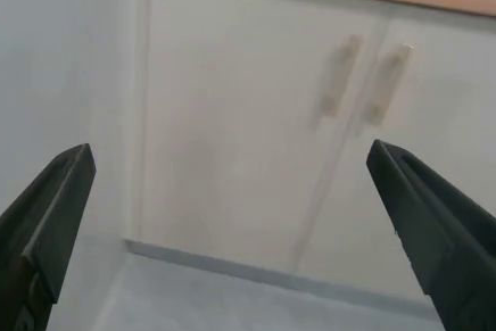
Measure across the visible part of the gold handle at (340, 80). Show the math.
True size ≈ 14.7 cm
Edge pixels: (329, 115), (356, 35)
Size in pixels = √((356 − 329)² + (115 − 35)²) = 84 px
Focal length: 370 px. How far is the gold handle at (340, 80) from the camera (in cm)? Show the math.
Distance = focal length × true size / size in pixels = 370 × 14.7 / 84 = 64.8 cm
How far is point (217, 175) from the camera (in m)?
0.82
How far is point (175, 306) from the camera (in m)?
0.96
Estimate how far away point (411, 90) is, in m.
0.65
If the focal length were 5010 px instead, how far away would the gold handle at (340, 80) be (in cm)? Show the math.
Distance = focal length × true size / size in pixels = 5010 × 14.7 / 84 = 876.8 cm
